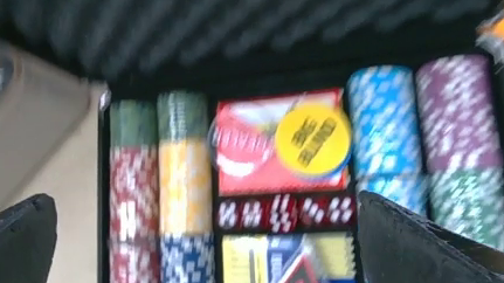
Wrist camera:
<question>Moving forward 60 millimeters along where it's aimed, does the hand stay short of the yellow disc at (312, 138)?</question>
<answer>yes</answer>
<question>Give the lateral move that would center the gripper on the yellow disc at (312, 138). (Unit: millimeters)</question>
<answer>Close to 70 millimeters to the right.</answer>
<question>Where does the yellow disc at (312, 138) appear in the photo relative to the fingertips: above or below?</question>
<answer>The yellow disc at (312, 138) appears above the fingertips in the photo.</answer>
